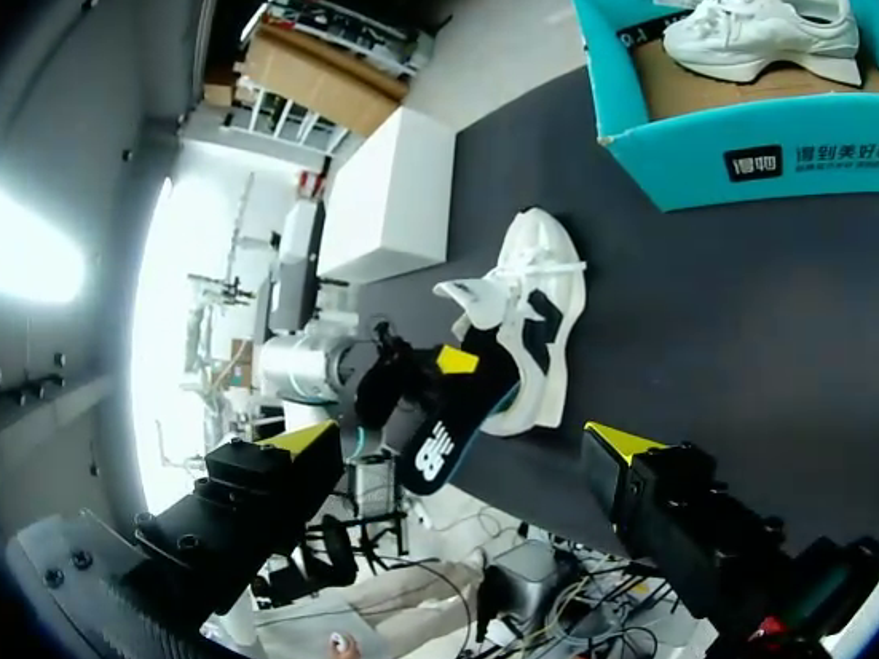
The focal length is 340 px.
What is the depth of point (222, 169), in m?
3.544
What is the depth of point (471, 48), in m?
2.130
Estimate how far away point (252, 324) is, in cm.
374.5
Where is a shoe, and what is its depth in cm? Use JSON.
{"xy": [530, 299], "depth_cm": 37.7}
